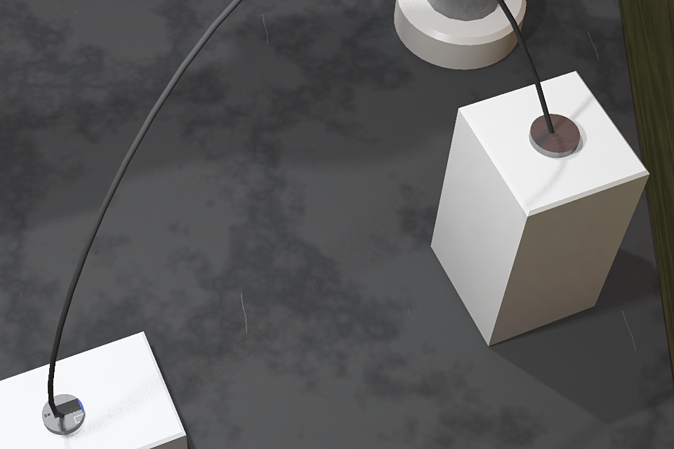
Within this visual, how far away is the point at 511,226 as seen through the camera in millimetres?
736

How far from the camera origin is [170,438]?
75.4cm

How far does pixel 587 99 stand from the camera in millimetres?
761

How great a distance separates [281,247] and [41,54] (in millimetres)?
249

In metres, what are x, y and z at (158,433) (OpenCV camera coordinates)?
(-0.105, 0.123, 0.754)

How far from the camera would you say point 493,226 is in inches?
29.95

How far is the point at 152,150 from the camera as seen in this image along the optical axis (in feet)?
2.989

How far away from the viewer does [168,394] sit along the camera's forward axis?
30.34 inches

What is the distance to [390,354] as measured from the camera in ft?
2.710

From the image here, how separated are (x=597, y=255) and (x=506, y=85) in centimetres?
21.5

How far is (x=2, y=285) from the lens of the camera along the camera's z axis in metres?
0.840

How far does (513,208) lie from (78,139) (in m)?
0.345

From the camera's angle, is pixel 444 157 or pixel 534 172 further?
pixel 444 157

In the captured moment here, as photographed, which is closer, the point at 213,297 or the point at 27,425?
the point at 27,425

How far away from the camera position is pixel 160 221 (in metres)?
0.876

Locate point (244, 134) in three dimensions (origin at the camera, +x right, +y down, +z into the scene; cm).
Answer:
(-6.7, -6.5, 92.4)

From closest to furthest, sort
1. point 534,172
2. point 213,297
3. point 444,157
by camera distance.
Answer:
point 534,172 < point 213,297 < point 444,157

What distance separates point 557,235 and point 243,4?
0.368 meters

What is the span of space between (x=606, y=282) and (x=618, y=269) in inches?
0.56

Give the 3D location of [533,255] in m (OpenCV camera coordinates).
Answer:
(0.116, 0.018, 0.754)

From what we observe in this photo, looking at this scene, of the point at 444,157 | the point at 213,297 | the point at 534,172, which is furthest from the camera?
the point at 444,157

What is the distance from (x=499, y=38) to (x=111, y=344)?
372 millimetres

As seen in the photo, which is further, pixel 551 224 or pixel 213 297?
pixel 213 297
